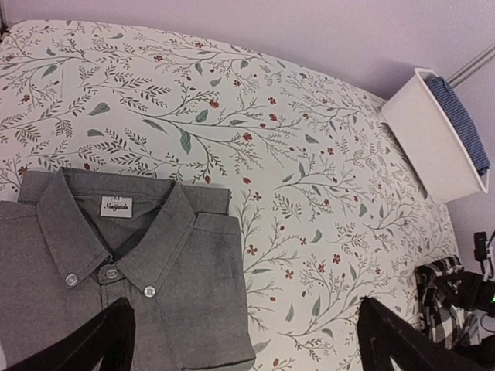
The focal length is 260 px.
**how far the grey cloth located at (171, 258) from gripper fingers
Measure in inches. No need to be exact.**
Approx. 7 inches.

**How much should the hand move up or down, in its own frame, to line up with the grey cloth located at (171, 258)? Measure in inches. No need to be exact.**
4 inches down.

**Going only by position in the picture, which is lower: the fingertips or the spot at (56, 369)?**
The spot at (56, 369).

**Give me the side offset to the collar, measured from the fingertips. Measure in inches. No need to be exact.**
6 inches left.

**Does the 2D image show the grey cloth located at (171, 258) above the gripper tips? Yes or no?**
Yes.

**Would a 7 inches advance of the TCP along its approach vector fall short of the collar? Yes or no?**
No.

